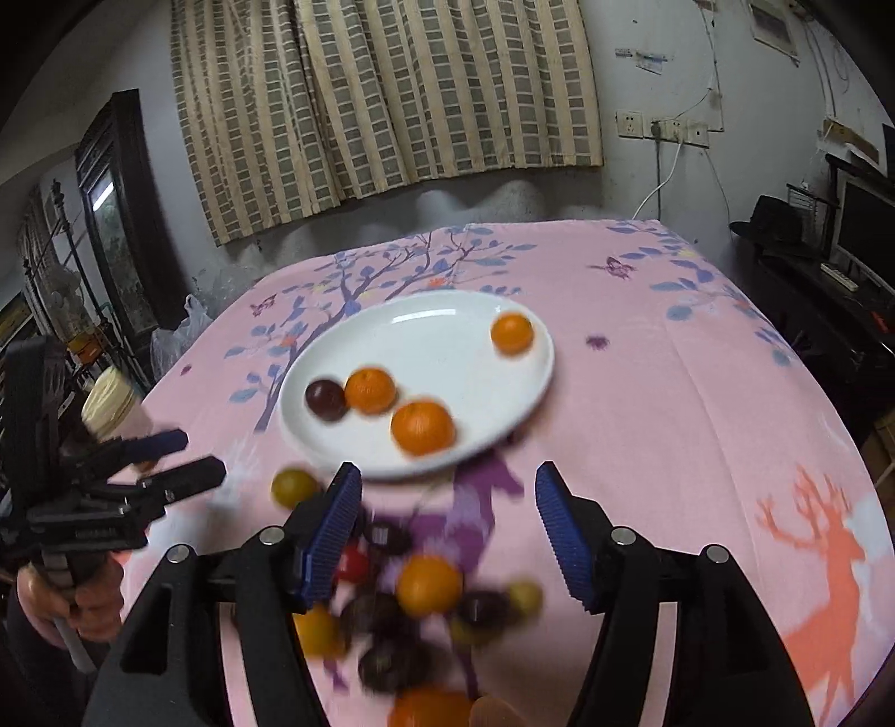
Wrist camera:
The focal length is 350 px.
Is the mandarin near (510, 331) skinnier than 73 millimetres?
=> Yes
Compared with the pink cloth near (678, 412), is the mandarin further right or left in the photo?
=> left
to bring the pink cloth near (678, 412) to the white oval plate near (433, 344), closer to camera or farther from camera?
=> farther
